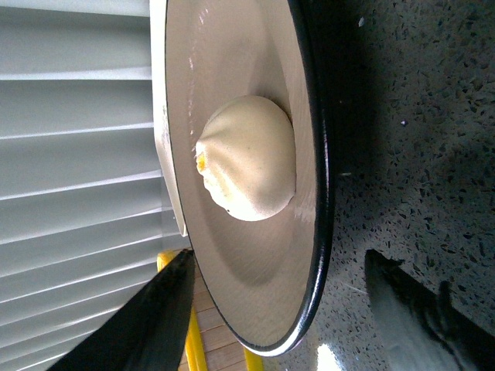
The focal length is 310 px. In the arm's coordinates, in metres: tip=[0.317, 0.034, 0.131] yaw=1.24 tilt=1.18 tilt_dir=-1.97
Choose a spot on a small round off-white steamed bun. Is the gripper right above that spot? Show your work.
Small round off-white steamed bun: pixel (244, 146)
Spot straight below the gripper: (305, 249)
Gap right in the picture ≈ -0.040 m
Gap up in the picture ≈ 0.025 m
Picture right, in the arm's axes = (cos(yaw), sin(yaw)) = (cos(1.24), sin(1.24)) = (0.325, 0.946)
Picture up, in the arm's axes = (-sin(yaw), cos(yaw)) = (-0.946, 0.325)
Move = gap right × picture right + gap up × picture up = -0.040 × (0.325, 0.946) + 0.025 × (-0.946, 0.325) = (-0.037, -0.030) m
Target = tip + move = (0.317, 0.034) + (-0.037, -0.030) = (0.280, 0.004) m
Distance to move = √((-0.037)² + (-0.030)²) = 0.048 m
Lined up (within 0.02 m)? 0.048 ≥ 0.02, so no
